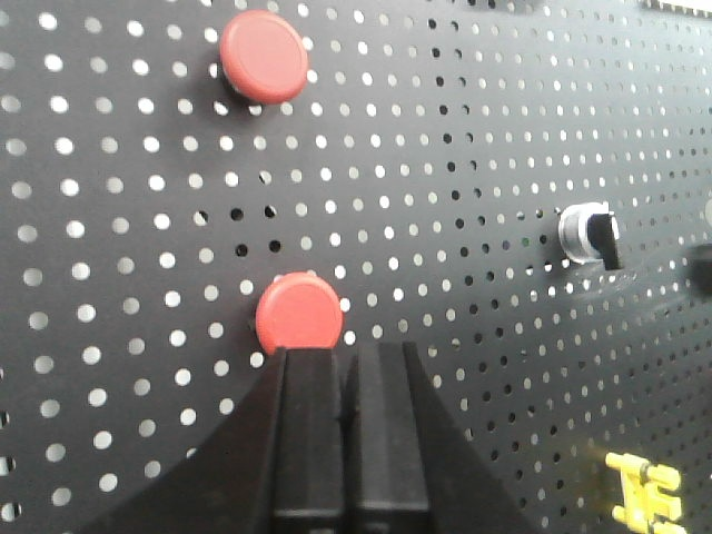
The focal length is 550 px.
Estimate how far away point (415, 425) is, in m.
0.086
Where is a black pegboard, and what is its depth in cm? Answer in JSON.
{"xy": [412, 180], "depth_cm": 28.5}
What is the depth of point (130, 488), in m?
0.210
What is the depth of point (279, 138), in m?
0.249
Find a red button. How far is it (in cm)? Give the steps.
Location: (263, 55)
Edge pixels: (220, 56), (306, 56)
Span in the image = 306 − 220 = 86 px
Real span ≈ 3.7 cm
Distance = focal length × real span ÷ span in the image = 550 × 3.7 ÷ 86 = 23.7 cm
